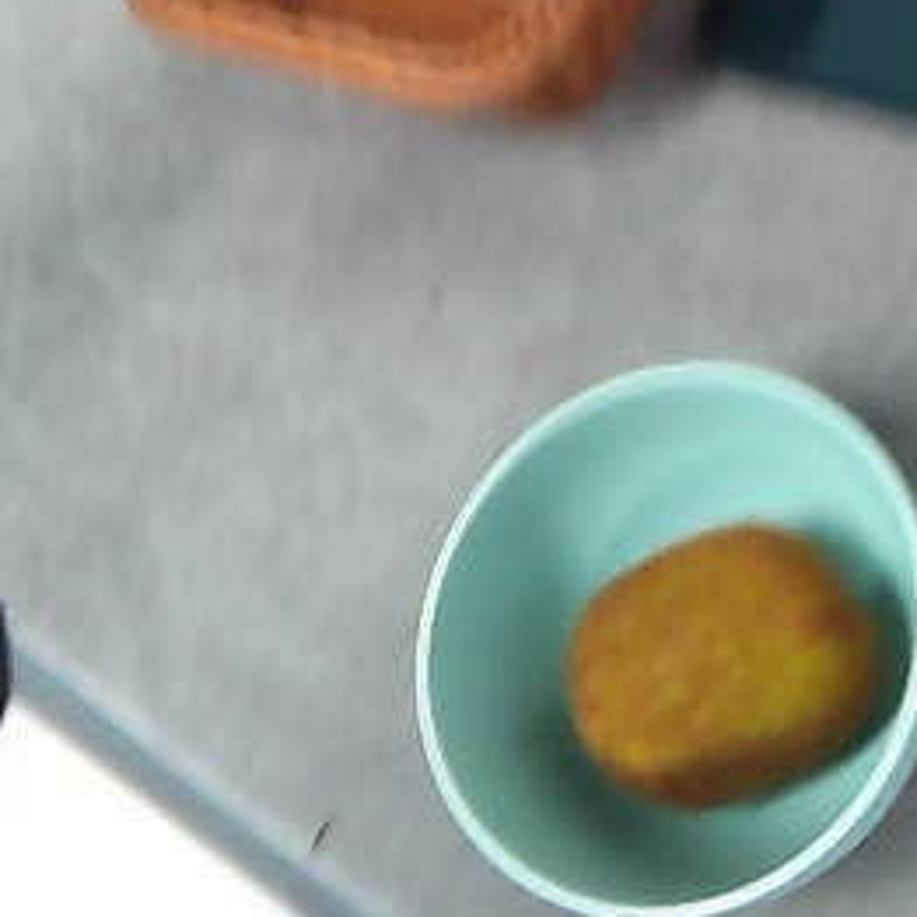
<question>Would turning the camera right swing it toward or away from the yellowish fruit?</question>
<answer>Toward</answer>
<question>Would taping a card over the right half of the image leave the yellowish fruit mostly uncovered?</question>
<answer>No</answer>
